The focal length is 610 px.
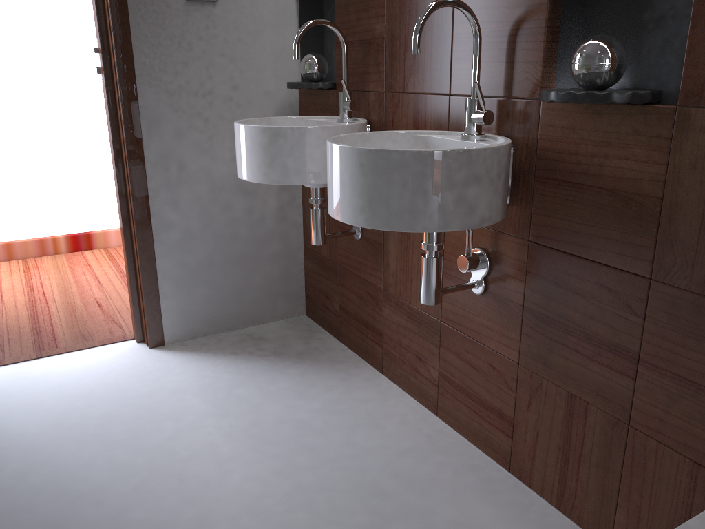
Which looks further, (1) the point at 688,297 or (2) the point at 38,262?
(2) the point at 38,262

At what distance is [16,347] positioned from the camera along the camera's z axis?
2361 millimetres

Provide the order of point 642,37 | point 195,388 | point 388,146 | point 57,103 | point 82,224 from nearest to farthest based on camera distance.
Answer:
point 642,37, point 388,146, point 195,388, point 57,103, point 82,224

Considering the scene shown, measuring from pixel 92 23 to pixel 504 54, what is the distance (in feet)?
9.13

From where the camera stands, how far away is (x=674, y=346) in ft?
3.72

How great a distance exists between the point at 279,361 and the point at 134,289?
0.63 metres

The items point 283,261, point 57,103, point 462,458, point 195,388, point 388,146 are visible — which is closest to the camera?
point 388,146

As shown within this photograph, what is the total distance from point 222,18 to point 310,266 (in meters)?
1.00

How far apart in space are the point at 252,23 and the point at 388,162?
4.24 ft

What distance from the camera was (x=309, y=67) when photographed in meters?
2.16

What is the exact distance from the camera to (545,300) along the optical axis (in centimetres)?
140

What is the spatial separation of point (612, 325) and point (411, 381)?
84 cm

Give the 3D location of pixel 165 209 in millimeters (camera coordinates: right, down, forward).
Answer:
(-687, -201, 2244)

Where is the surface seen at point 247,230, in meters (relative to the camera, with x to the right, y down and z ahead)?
(-0.42, -0.14, 2.42)

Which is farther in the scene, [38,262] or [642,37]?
[38,262]

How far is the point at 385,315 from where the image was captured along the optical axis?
206 centimetres

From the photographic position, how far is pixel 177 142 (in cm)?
220

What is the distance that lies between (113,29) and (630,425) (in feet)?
6.24

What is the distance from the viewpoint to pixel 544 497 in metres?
1.51

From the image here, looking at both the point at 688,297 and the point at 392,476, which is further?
the point at 392,476

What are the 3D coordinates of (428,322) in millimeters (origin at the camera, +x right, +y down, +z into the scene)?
(229, 173, 1835)

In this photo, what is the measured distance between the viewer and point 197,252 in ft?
7.70

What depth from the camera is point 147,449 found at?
1.73 m
